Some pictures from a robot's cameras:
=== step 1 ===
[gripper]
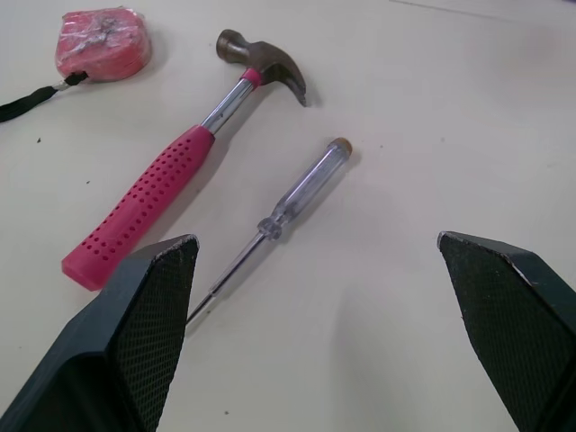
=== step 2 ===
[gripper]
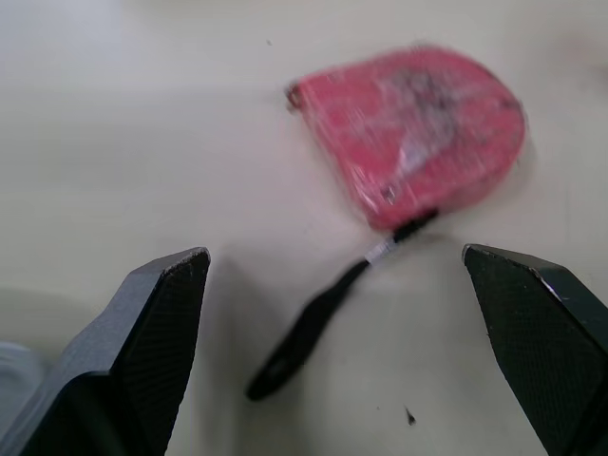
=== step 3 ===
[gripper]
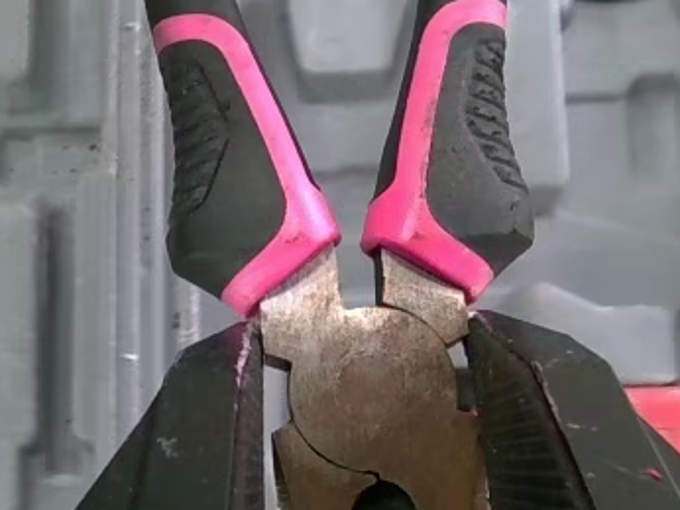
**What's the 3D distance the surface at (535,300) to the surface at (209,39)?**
8.3 centimetres

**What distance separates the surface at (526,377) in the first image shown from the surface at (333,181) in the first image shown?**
13.2 centimetres

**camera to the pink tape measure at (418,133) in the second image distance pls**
10.4 centimetres

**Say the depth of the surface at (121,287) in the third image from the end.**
6.5 centimetres

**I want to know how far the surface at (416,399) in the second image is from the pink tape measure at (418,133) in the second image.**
6.9 centimetres

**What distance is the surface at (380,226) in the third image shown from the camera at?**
9.8 centimetres

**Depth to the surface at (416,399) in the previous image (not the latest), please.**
8.6 centimetres

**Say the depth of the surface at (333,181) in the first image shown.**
18.7 centimetres

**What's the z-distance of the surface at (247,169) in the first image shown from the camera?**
19.4 centimetres

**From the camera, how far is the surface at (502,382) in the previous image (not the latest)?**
8.4 centimetres

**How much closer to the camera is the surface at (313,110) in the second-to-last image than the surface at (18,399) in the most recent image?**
3.5 centimetres

